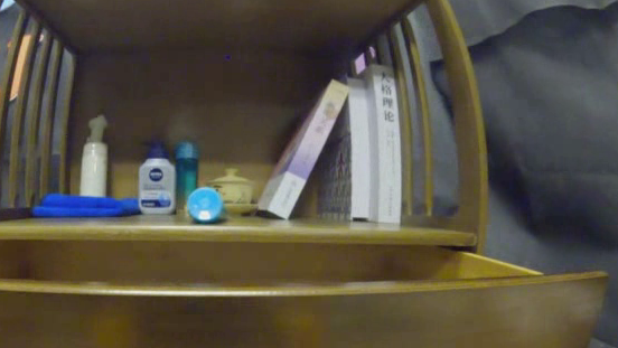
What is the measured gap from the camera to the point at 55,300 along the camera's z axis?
101 mm

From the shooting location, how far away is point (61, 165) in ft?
1.713

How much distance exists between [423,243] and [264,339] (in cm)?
23.2

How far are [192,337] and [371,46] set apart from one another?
628 millimetres

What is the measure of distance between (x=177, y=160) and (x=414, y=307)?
0.517 m

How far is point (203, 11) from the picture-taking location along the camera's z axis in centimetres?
50.3

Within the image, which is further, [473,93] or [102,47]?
[102,47]

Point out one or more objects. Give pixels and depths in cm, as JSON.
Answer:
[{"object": "small cream lidded pot", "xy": [233, 185], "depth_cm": 54.5}, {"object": "dark blue label", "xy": [156, 182], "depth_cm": 55.0}, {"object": "folded blue cloth", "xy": [84, 205], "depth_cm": 42.2}, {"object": "white spray bottle", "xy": [94, 157], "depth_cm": 52.3}]

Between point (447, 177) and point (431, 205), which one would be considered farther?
point (447, 177)

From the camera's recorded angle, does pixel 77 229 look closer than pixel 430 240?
Yes

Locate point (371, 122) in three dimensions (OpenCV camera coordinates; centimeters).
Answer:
(9.4, -9.0, 52.8)

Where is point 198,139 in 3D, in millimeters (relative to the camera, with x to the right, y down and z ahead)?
(-190, -75, 621)

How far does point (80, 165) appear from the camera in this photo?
550 millimetres

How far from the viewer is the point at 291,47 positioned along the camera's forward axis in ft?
2.167

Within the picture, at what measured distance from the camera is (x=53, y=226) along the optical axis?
249 mm

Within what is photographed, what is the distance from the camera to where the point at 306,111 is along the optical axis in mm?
627

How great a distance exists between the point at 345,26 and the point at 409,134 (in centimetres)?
24.5

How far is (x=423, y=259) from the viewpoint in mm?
377
